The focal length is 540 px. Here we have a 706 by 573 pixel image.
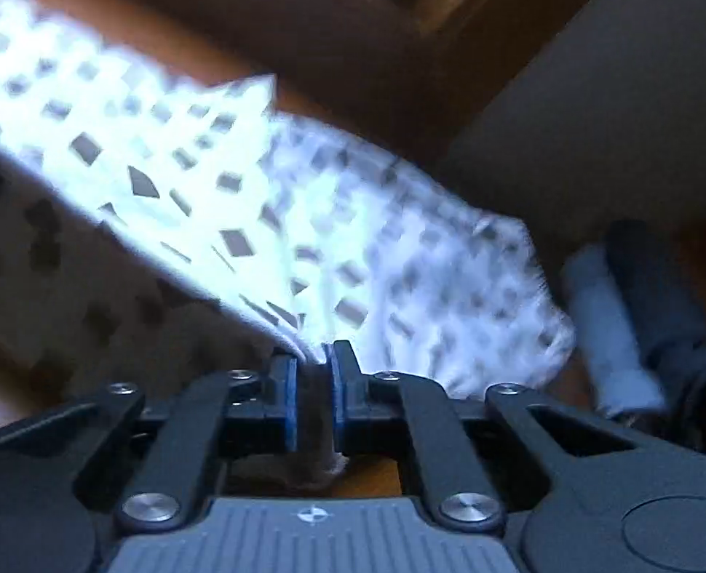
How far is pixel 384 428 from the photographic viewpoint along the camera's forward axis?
3.42 inches

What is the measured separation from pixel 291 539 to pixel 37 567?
0.03 m

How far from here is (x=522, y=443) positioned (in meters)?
0.07

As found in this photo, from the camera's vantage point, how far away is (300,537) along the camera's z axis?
2.15 inches

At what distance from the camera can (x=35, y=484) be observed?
2.27 inches

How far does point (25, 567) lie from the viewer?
0.146 ft

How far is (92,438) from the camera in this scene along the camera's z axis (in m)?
0.07

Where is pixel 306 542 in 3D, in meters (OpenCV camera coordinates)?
(-0.005, 0.028, 0.054)

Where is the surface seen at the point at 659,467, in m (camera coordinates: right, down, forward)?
(0.041, 0.025, 0.061)

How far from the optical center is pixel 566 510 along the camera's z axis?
0.06 metres

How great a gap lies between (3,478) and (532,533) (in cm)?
6.5

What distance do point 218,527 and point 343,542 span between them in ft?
0.05

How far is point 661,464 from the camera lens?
0.203 feet

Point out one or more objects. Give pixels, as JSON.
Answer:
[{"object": "patterned garment", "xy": [204, 171]}]
